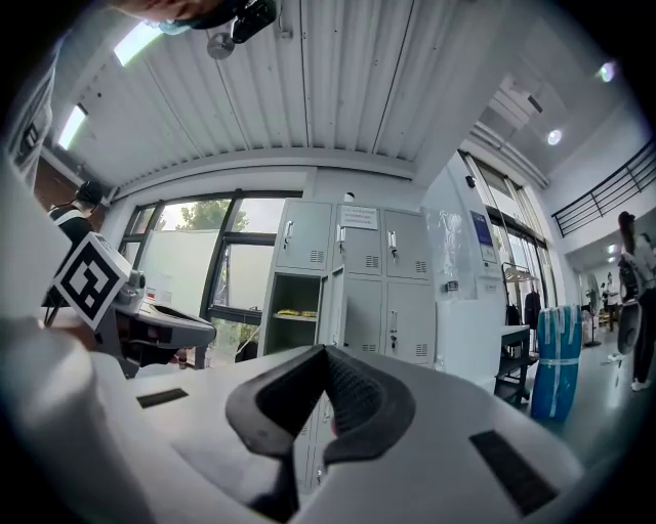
Please report the distance between the lens and the surface at (425, 186).
[A] 5 feet
[B] 14 feet
[C] 8 feet
[D] 23 feet
[A]
Of the surface at (416, 183) and the surface at (441, 253), which is a longer way from the camera?
[A] the surface at (441, 253)
[B] the surface at (416, 183)
[B]
camera distance: the surface at (377, 242) less than the surface at (328, 183)?
[A] No
[B] Yes
[B]
Compute the depth of the surface at (251, 273) in camera coordinates.
[A] 5 feet
[B] 2 feet
[A]
Let me know the depth of the surface at (391, 161).
[A] 3 feet
[B] 5 feet
[C] 1 foot
[D] 2 feet
[B]
What distance separates the surface at (416, 183) from the surface at (377, 242)?
[A] 3 feet
[B] 4 feet
[B]
